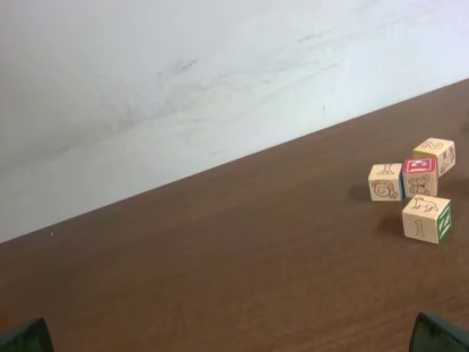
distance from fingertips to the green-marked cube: 27.4 cm
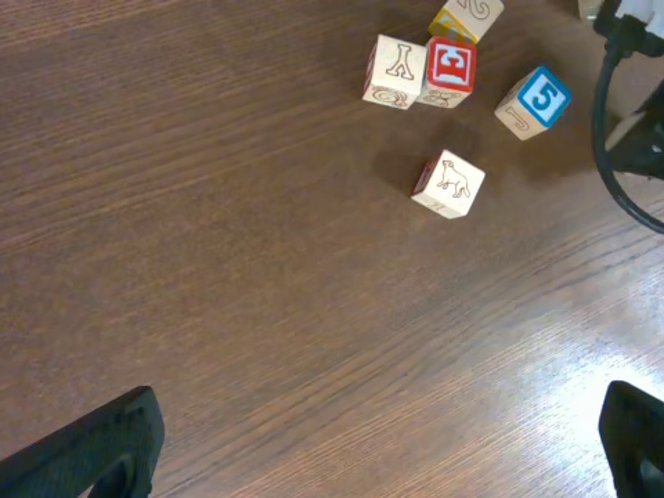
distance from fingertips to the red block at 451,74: 22.8 cm
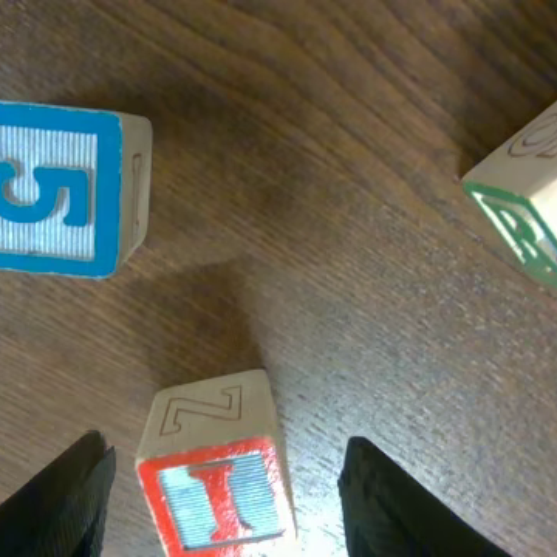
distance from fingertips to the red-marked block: 1.6 cm
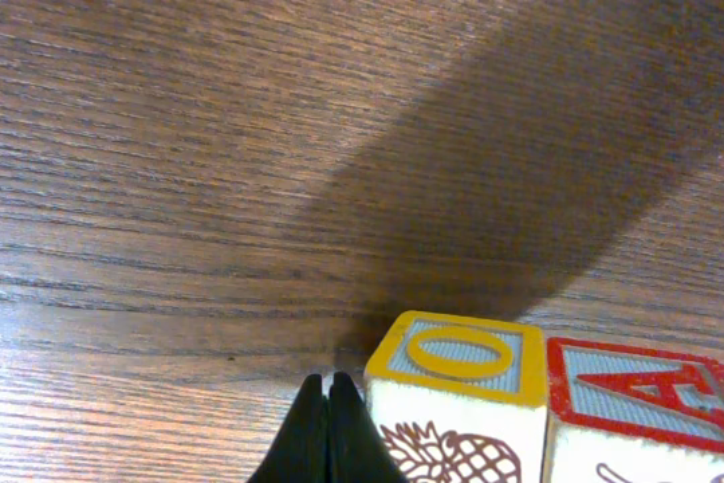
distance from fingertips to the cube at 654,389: 6.1 cm
